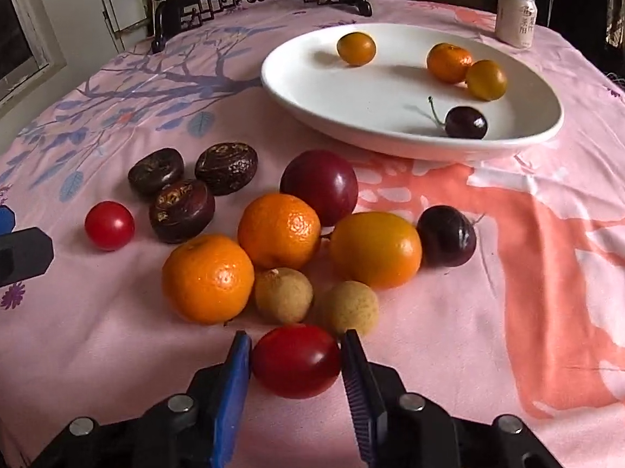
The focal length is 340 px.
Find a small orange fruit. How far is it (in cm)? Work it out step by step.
Pixel: (278, 231)
Opposite edges: (238, 230), (320, 231)
Apparent size = √((320 − 238)² + (231 − 230)²) = 82 px
True size ≈ 3.7 cm
Distance = focal length × true size / apparent size = 340 × 3.7 / 82 = 15.3 cm
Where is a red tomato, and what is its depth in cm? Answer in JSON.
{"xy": [295, 361], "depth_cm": 10.8}
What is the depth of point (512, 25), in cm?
33.0
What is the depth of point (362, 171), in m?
0.200
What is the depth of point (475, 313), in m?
0.136
